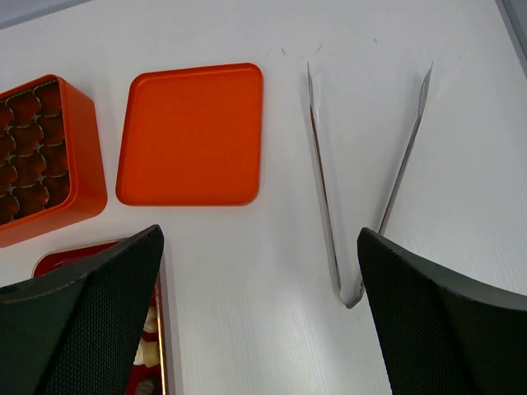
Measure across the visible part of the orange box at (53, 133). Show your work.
Physical span ≈ 19.6 cm
Edges: (53, 75), (53, 230)
Span in the image = 230 − 75 = 155 px
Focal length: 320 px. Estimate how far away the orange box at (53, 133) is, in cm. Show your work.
Depth = focal length × physical span ÷ span in the image = 320 × 19.6 ÷ 155 = 40.5 cm
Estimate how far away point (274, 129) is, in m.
0.392
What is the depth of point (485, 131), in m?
0.346
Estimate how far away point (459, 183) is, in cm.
33.9
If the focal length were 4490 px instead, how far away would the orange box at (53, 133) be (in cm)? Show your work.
Depth = focal length × physical span ÷ span in the image = 4490 × 19.6 ÷ 155 = 567.8 cm
